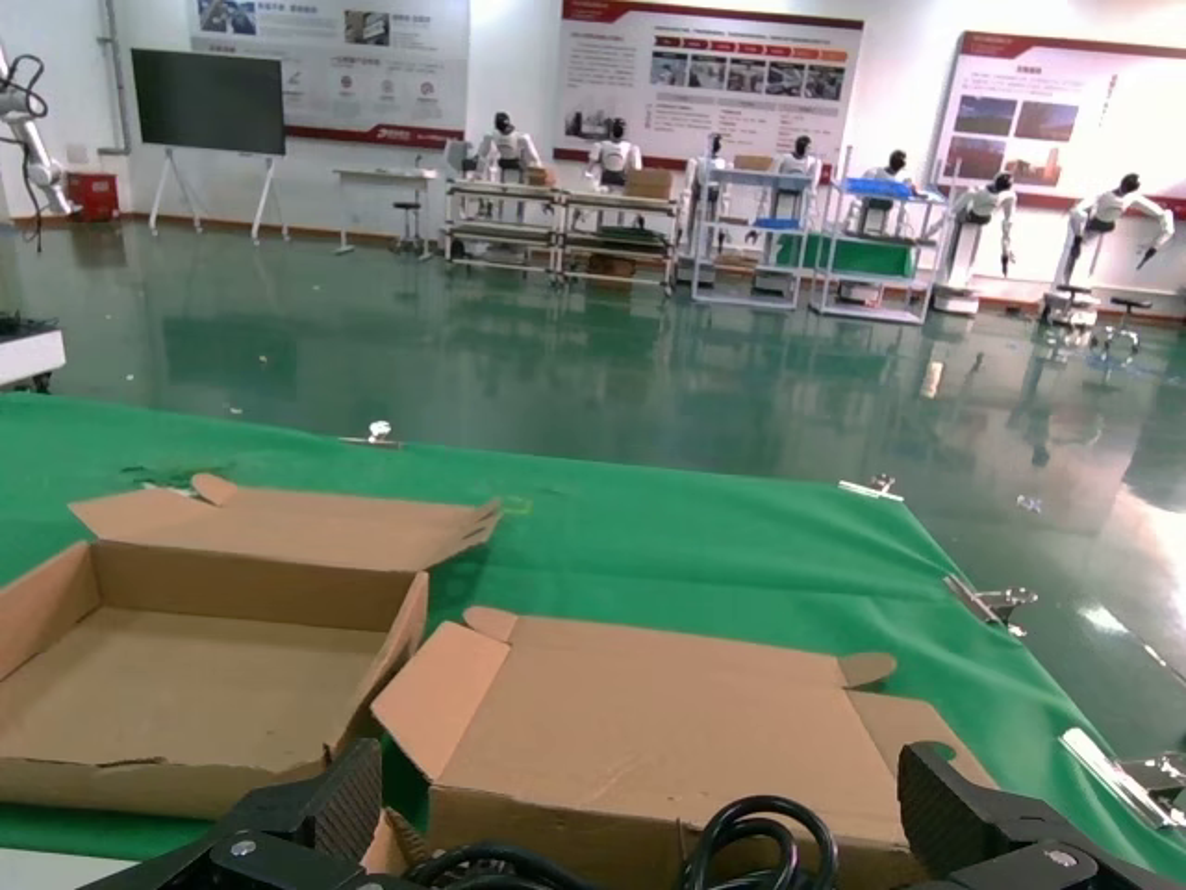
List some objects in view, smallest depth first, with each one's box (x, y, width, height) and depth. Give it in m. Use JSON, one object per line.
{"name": "open cardboard box", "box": [372, 608, 619, 282], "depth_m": 0.380}
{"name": "open cardboard box", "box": [0, 475, 498, 343], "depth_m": 0.478}
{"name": "metal clamp", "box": [945, 575, 93, 63], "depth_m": 0.626}
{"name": "white table", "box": [0, 330, 67, 56], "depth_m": 2.625}
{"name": "metal rack", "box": [810, 146, 139, 178], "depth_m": 5.859}
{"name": "wall poster", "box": [936, 32, 250, 181], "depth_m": 5.913}
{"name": "white humanoid robot", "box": [925, 172, 92, 143], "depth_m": 5.952}
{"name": "black display screen", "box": [132, 48, 153, 108], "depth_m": 5.987}
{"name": "red box", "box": [65, 172, 54, 50], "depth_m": 6.099}
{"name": "white humanoid robot", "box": [682, 134, 50, 122], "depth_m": 6.104}
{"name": "wall poster", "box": [187, 0, 282, 148], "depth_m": 6.137}
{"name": "wall poster", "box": [554, 0, 308, 176], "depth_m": 6.140}
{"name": "metal rack", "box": [558, 193, 122, 104], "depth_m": 6.143}
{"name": "black stool", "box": [1091, 297, 62, 65], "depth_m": 6.172}
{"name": "white humanoid robot", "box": [1041, 172, 134, 167], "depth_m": 6.183}
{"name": "metal rack", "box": [691, 167, 123, 143], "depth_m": 6.261}
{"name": "metal rack", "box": [443, 180, 120, 98], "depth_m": 6.264}
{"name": "white table", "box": [334, 167, 103, 93], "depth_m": 6.347}

